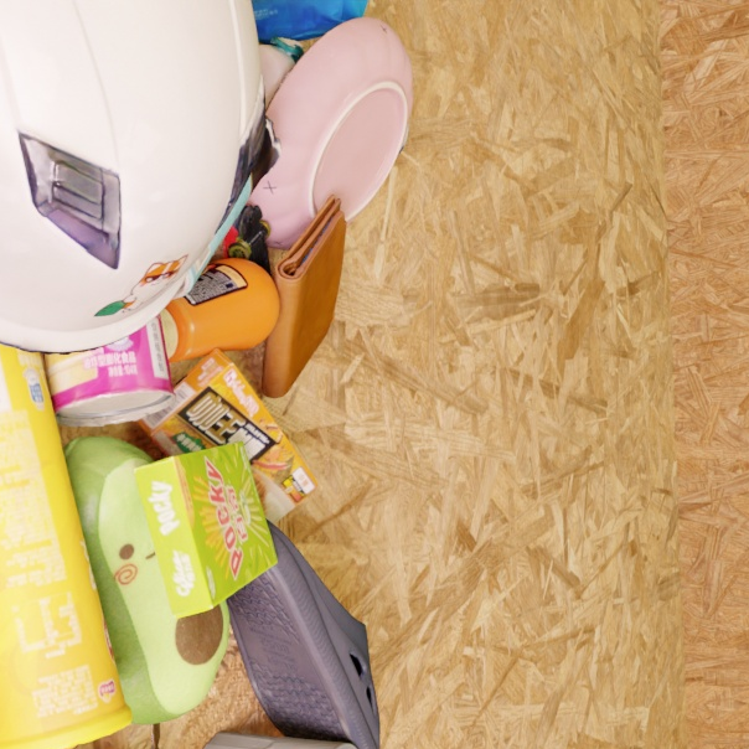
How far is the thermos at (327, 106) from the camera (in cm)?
93.9
